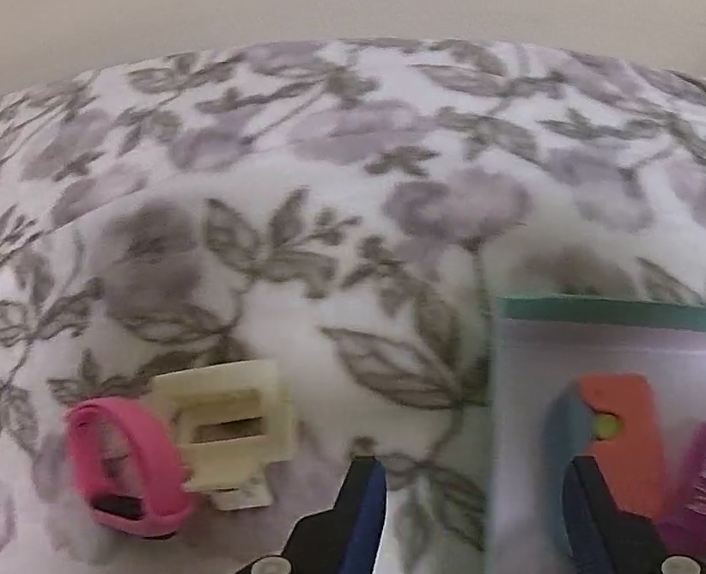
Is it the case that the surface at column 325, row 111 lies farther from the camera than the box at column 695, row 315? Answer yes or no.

yes

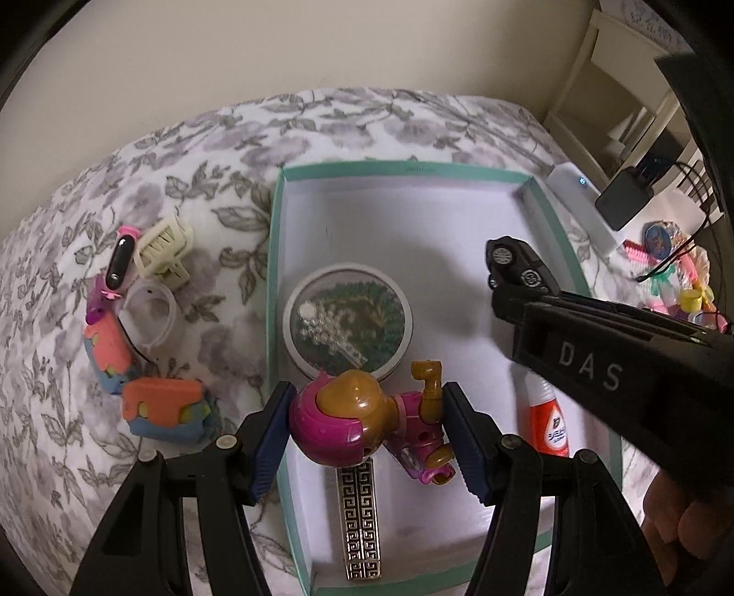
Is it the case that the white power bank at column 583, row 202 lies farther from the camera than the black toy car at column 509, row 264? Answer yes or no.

yes

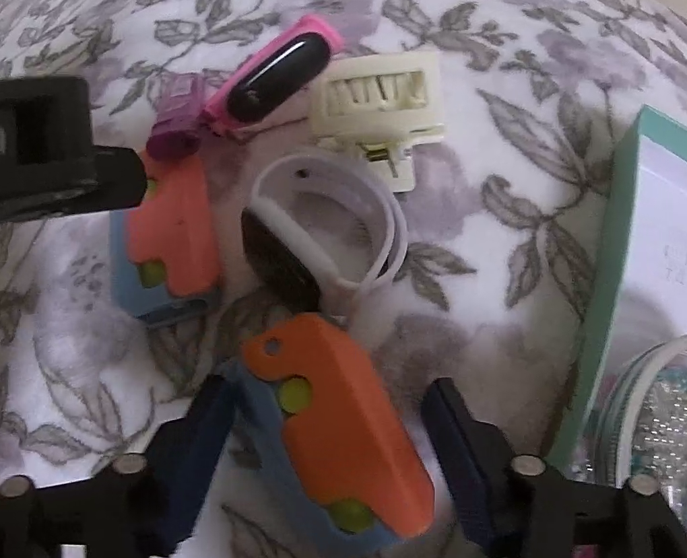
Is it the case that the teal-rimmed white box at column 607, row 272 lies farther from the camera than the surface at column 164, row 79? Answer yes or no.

no

